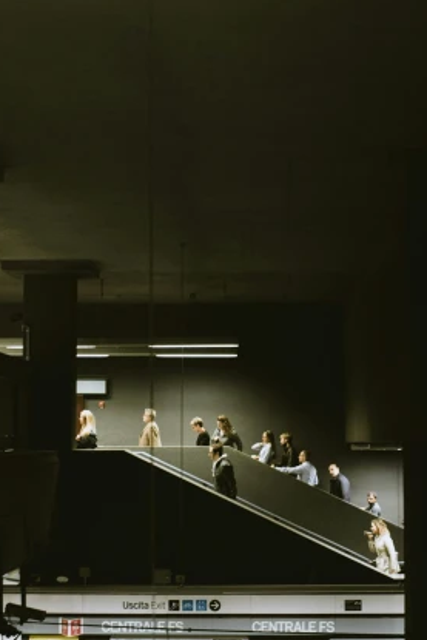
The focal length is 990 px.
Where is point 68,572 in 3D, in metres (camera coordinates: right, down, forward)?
(-1.98, 3.45, 13.53)

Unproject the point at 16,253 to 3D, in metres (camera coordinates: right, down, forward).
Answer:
(-2.37, -0.79, 12.01)

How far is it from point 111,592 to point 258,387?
6.21 meters

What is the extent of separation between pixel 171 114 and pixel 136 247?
4840 mm

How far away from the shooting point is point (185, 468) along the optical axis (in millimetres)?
15161

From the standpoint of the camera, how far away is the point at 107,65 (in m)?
5.78

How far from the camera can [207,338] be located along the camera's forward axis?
16455 millimetres

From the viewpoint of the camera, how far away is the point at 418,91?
6.09 m

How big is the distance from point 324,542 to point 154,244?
19.7ft

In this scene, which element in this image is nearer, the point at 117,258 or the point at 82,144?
the point at 82,144

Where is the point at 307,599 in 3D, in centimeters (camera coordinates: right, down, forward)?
(117, 347, 1228)

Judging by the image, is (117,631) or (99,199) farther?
(117,631)

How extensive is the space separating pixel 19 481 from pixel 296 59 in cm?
590

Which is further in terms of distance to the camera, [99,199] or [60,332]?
[60,332]

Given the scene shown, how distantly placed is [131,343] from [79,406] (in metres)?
3.29

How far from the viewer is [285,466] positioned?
16.6 m

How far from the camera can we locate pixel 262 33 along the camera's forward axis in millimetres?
5284

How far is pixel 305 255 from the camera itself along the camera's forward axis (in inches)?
469

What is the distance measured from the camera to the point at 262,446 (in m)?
15.6

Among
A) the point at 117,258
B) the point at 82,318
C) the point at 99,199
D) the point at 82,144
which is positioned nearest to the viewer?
the point at 82,144

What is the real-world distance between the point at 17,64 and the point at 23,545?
5926mm

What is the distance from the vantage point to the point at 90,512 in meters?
13.7

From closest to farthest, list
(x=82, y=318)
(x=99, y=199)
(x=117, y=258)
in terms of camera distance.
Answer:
1. (x=99, y=199)
2. (x=117, y=258)
3. (x=82, y=318)
